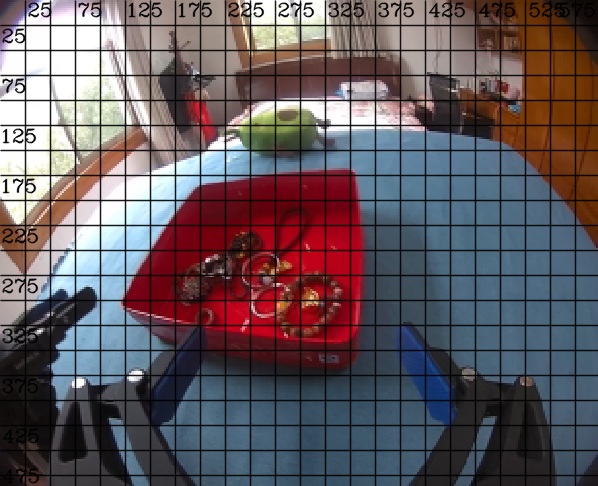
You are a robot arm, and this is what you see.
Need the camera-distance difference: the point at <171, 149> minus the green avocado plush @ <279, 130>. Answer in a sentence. The camera's distance to the point at <171, 149> is greater than its distance to the green avocado plush @ <279, 130> by 49.3 inches.
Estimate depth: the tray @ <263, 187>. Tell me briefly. The tray @ <263, 187> lies at roughly 13.1 inches from the camera.
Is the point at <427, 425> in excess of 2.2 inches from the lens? yes
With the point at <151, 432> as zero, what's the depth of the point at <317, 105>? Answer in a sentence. Along the depth axis, the point at <317, 105> lies beyond the point at <151, 432> by 74.0 inches.
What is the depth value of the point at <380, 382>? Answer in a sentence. Judging by eye, the point at <380, 382> is 6.6 inches from the camera.
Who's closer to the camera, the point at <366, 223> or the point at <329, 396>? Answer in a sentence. Of the point at <366, 223> and the point at <329, 396>, the one in front from the camera's view is the point at <329, 396>.
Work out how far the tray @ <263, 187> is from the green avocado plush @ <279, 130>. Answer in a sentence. The vector from the tray @ <263, 187> to the green avocado plush @ <279, 130> has a length of 8.2 inches.
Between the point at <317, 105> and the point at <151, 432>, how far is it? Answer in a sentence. The point at <151, 432> and the point at <317, 105> are 90.9 inches apart.
